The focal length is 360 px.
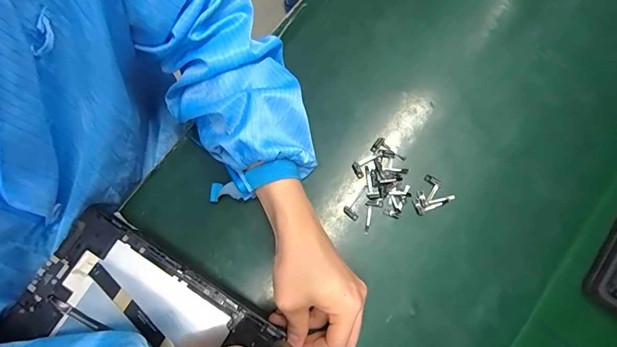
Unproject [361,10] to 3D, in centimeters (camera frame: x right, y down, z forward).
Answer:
(6.3, -19.4, 42.4)

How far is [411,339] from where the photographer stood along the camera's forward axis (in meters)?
0.344

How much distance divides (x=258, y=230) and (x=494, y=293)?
0.245 meters

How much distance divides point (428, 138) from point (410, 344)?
0.211m

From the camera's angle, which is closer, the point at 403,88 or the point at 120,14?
the point at 120,14

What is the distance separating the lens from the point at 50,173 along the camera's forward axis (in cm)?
26.5

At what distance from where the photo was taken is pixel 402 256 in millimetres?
362

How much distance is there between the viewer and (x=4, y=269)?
32.8 centimetres

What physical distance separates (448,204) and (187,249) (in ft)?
0.902

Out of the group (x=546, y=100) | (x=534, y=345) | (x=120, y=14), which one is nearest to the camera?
(x=120, y=14)

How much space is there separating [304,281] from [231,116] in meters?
0.158

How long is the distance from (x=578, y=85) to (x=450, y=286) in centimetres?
26.9

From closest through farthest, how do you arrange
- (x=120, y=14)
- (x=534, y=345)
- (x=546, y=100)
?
(x=120, y=14) → (x=534, y=345) → (x=546, y=100)

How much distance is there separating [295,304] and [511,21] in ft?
1.298

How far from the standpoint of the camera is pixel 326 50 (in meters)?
0.412

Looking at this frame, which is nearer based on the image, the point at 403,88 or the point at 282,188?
the point at 282,188

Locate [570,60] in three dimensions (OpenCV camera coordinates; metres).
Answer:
(0.304, -0.131, 0.413)

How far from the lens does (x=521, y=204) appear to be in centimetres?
36.6

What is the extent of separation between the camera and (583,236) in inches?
14.15

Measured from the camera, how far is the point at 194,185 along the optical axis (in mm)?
384

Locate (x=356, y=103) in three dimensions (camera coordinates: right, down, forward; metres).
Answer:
(0.054, -0.079, 0.398)

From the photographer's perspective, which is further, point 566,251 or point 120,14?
point 566,251

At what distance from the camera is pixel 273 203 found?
31.6cm
